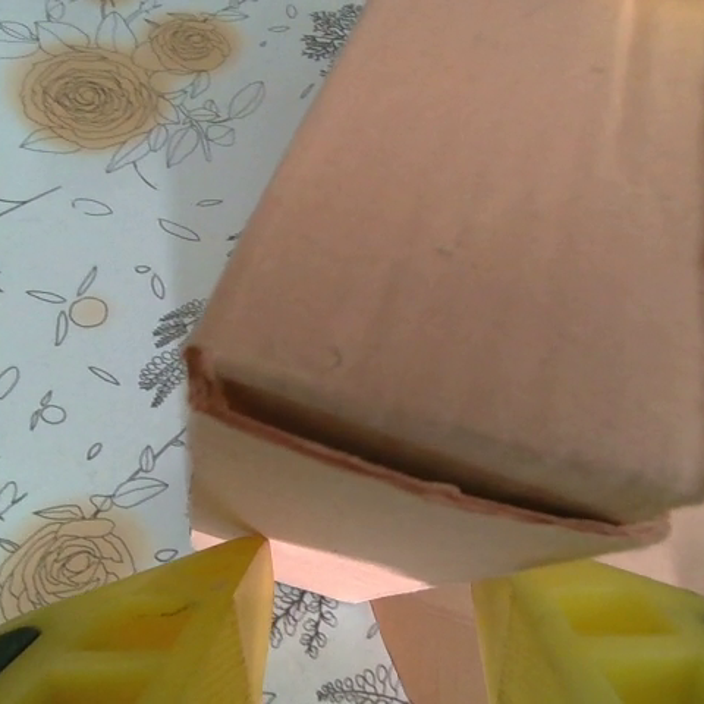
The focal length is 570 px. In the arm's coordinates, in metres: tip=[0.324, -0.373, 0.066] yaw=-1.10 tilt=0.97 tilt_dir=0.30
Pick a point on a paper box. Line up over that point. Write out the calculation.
Paper box: at (478, 311)
Going straight down, the gripper lands at: (372, 562)
Offset right in the image ≈ -0.005 m (as if seen from straight overhead; perspective puts the point's pixel right of the landing spot)
Offset up in the image ≈ 0.009 m
Image right, in the arm's axes = (cos(yaw), sin(yaw)) = (cos(-1.10), sin(-1.10)) = (0.454, -0.891)
Image up, in the arm's axes = (-sin(yaw), cos(yaw)) = (0.891, 0.454)
Move = offset right * image right + offset up * image up = -0.005 * (0.454, -0.891) + 0.009 * (0.891, 0.454) = (0.006, 0.009) m
Goal = tip + move = (0.324, -0.373) + (0.006, 0.009) = (0.330, -0.364) m
Length of the move = sqrt(0.006^2 + 0.009^2) = 0.011 m
Lined up before the move (within 0.02 m)? 0.011 < 0.02, so yes
